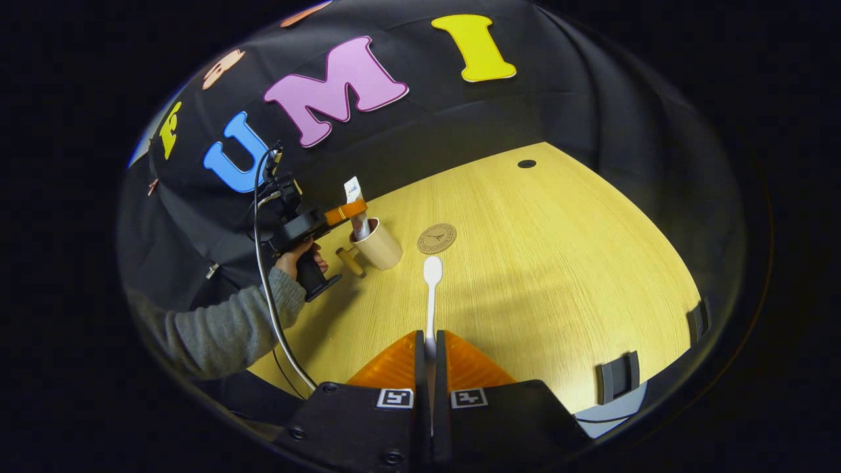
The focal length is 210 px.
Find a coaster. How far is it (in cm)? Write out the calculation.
Pixel: (437, 237)
Edge pixels: (418, 248), (455, 229)
Span in pixels = √((455 − 418)² + (248 − 229)²) = 42 px
Real span ≈ 9.4 cm
Distance from the camera = focal length × real span / span in pixels = 210 × 9.4 / 42 = 47.0 cm
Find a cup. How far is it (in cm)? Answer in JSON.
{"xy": [380, 247], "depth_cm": 42.1}
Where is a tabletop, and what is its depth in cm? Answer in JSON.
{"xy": [559, 263], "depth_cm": 27.6}
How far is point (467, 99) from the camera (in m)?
0.465
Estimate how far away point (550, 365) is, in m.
0.177
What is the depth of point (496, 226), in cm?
40.1
